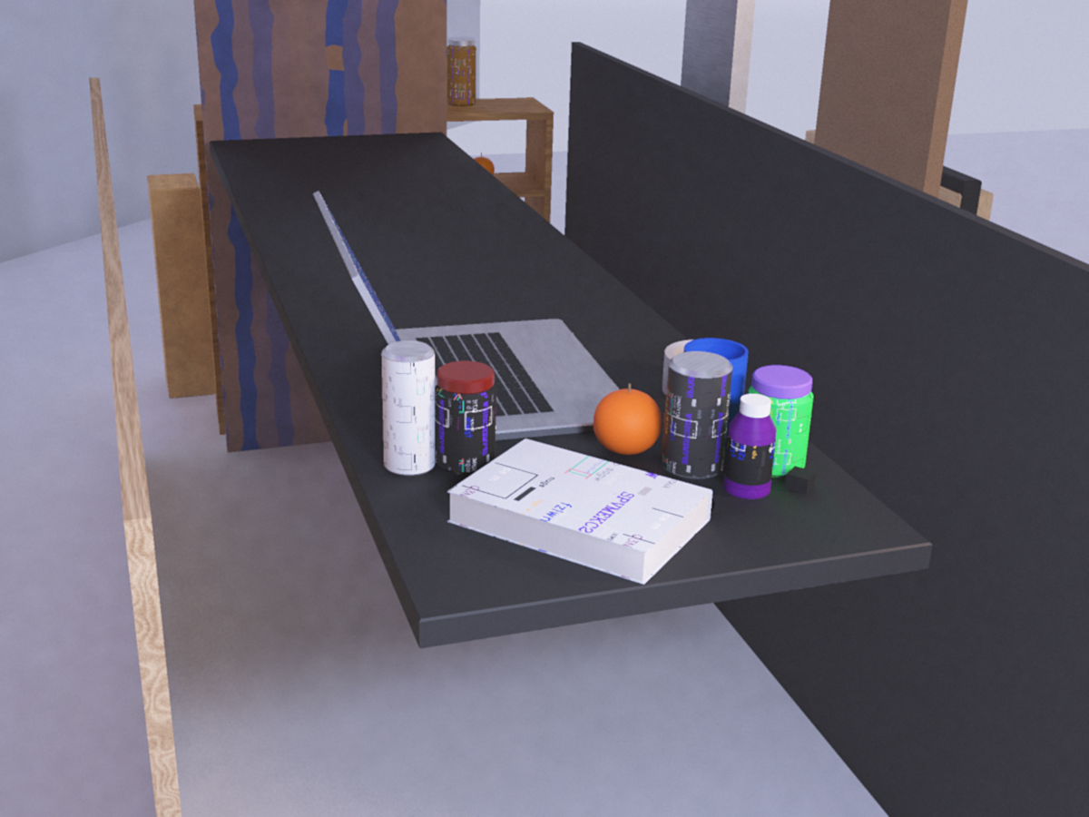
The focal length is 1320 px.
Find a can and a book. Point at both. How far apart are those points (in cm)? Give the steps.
Can: at (408, 408), depth ≈ 133.4 cm
Book: at (582, 508), depth ≈ 124.5 cm
Difference across the image ≈ 19.7 cm
Depth difference = 133.4 − 124.5 = 8.9 cm
Distance = √(difference across the image² + depth difference²) = √(19.7² + 8.9²) = 21.6 cm
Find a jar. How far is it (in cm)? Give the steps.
Position in the image: (787, 412)
Edge pixels: (780, 366), (780, 477)
Span in pixels = 477 − 366 = 111 px
True span ≈ 11.6 cm
Distance = focal length × true span ÷ span in pixels = 1320 × 11.6 ÷ 111 = 137.9 cm
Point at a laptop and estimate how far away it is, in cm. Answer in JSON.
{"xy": [519, 355], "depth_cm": 166.5}
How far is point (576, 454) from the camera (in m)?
1.354
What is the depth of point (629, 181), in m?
2.729
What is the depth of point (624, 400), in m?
1.403
